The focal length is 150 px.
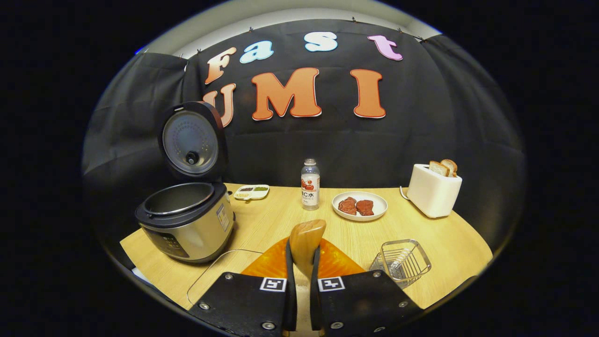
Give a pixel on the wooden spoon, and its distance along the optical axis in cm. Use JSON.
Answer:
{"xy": [306, 243], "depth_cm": 10.9}

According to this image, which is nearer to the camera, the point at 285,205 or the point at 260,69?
the point at 285,205

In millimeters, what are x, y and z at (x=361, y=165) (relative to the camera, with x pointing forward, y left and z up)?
(682, -286, 31)

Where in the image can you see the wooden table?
[444, 238]

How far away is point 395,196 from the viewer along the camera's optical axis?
0.544 meters

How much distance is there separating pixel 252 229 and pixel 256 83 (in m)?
0.793

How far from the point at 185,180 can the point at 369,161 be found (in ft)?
2.483

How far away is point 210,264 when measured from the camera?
0.232 meters

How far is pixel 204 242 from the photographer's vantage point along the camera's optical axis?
22.1cm

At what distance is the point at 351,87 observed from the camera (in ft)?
1.920

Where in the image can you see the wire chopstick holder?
[403, 262]

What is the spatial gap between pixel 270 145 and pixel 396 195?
0.669m

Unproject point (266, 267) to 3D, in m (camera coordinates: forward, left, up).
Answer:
(0.083, 0.025, -0.076)

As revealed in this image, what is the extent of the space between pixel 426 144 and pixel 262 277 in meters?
0.865

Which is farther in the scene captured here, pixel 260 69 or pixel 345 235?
pixel 260 69

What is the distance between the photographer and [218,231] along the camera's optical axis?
269mm

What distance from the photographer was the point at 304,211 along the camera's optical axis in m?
0.504

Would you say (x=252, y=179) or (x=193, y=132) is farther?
(x=252, y=179)

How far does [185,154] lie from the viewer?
339 mm

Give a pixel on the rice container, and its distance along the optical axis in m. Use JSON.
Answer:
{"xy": [196, 226], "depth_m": 0.209}

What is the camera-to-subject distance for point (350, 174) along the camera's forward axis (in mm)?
706
